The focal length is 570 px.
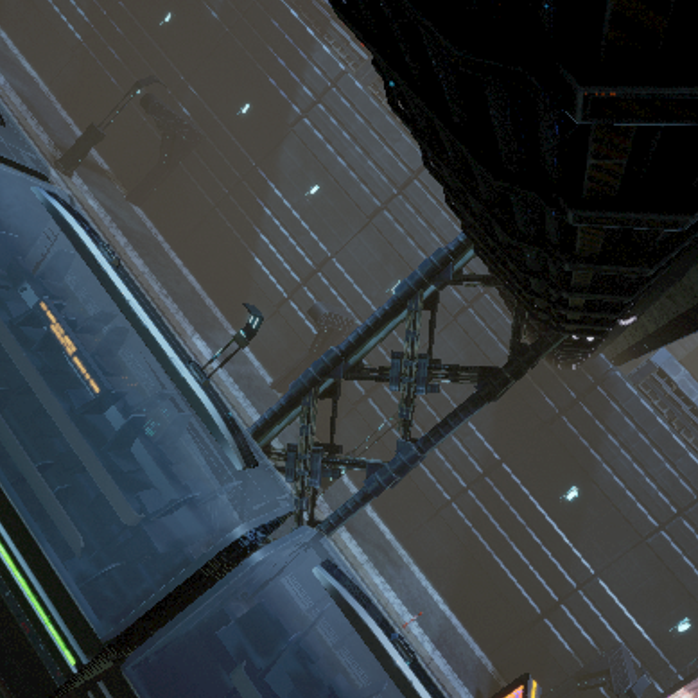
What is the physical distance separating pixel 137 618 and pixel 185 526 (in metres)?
1.93

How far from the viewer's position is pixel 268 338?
28037 mm

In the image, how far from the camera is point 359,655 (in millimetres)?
16763

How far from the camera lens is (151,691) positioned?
946 cm

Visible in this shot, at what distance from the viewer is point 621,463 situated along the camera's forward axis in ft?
71.6

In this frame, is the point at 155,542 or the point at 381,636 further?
the point at 155,542

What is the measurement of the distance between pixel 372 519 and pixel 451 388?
263 inches

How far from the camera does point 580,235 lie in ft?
12.6

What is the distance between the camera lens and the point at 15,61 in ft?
107

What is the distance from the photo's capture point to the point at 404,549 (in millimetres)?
24835

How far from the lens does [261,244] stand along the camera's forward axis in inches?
1114

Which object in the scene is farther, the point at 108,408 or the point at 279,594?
the point at 279,594

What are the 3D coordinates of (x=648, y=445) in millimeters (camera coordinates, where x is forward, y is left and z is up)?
(21505, -12035, -3890)

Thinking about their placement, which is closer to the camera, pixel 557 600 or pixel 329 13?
pixel 557 600

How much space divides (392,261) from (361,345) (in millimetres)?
14634

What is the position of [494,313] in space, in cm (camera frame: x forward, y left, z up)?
(2413, -630, 149)

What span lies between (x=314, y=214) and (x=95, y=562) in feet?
65.6

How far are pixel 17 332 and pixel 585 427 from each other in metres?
19.7

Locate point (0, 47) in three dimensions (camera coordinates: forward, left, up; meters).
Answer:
(32.42, 17.18, 14.98)

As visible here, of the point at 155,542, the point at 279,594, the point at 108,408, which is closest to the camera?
the point at 155,542

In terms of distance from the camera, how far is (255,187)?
28612 millimetres

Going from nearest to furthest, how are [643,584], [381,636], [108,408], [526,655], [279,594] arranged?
1. [381,636]
2. [108,408]
3. [279,594]
4. [643,584]
5. [526,655]

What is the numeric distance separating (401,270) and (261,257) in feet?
22.5
